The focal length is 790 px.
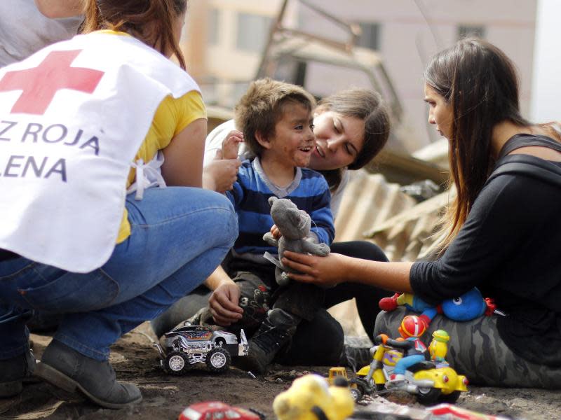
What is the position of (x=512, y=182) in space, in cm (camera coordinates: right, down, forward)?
(80, -10, 271)

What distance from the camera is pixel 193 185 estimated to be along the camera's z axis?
2.46 meters

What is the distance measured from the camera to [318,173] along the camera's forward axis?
3.53 meters

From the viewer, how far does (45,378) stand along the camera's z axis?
221 centimetres

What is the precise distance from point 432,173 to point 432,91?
3.67 meters

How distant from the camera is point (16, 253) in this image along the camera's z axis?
6.57 feet

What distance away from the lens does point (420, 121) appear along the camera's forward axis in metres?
21.3

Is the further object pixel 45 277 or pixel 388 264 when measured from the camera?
pixel 388 264

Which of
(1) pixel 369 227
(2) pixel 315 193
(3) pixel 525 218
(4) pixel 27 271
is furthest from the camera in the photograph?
(1) pixel 369 227

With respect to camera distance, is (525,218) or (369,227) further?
(369,227)

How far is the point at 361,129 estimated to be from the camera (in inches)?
139

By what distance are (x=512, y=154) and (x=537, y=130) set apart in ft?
0.81

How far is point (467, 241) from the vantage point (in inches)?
109

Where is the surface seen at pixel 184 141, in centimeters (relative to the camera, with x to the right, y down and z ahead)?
(-28, -20, 233)

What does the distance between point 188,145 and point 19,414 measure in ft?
3.16

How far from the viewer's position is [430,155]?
758 centimetres

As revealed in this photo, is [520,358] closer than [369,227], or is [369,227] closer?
[520,358]

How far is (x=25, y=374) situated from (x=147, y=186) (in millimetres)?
839

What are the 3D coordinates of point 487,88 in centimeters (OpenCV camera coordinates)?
(75, -44, 287)

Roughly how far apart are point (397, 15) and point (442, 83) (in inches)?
792

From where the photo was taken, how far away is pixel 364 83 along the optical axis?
55.3 feet

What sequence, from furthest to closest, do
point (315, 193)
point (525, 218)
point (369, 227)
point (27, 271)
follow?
point (369, 227) → point (315, 193) → point (525, 218) → point (27, 271)

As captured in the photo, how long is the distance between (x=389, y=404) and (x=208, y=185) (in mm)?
1059
